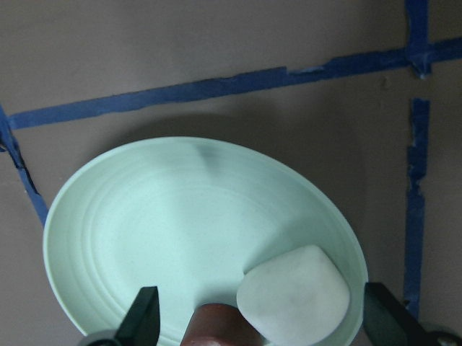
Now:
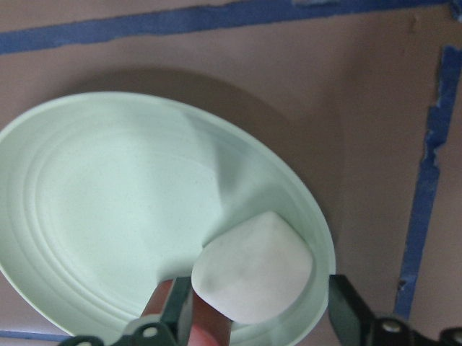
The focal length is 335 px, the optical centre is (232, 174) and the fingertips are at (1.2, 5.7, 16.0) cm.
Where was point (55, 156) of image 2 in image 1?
[107, 199]
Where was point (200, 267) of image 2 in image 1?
[246, 292]
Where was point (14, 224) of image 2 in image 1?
[73, 264]
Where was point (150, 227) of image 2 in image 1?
[192, 254]
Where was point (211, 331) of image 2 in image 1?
out of view
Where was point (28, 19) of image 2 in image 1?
[75, 94]
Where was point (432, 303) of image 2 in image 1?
[436, 320]
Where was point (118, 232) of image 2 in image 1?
[163, 262]
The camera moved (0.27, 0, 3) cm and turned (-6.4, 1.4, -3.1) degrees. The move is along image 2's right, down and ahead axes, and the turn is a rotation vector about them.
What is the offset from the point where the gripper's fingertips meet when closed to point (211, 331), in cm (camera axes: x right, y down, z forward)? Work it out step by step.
In image 1: out of view, so can't triangulate
Depth by eye ~ 18.9 cm
Right of the camera = (x - centre x) * depth / focal length = (211 - 232) * 18.9 / 335 = -1.2 cm
Down from the camera = (y - centre y) * depth / focal length = (331 - 174) * 18.9 / 335 = 8.9 cm
From the fingertips = (right, down, depth) - fingertips = (-1.2, 8.9, 18.9) - (1.2, 5.7, 16.0) = (-2.4, 3.2, 2.9) cm
Would closing now pinch that exact spot? no
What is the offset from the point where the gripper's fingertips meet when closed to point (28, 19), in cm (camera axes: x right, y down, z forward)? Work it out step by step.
In image 1: (75, 94)
Lens distortion: small
With the camera's turn undone = (75, 94) rotated by (6.4, -1.4, 3.1) degrees = (65, 43)
Disparity in x = 65 - 28 = 37 px
Pixels from centre = 65 - 232 = -167 px
Depth = (focal length * move right - pixels from centre * move ahead) / disparity = (335 * 0.27 - (-167) * 3) / 37 = (90.45 - (-501)) / 37 = 591.45 / 37 = 16.0 cm
Right of the camera = (x - centre x) * depth / focal length = (28 - 232) * 16.0 / 335 = -9.7 cm
Down from the camera = (y - centre y) * depth / focal length = (19 - 174) * 16.0 / 335 = -7.4 cm
From the fingertips = (right, down, depth) - fingertips = (-9.7, -7.4, 16.0) - (1.2, 5.7, 16.0) = (-10.9, -13.1, 0.0) cm
Would closing now pinch that exact spot? no
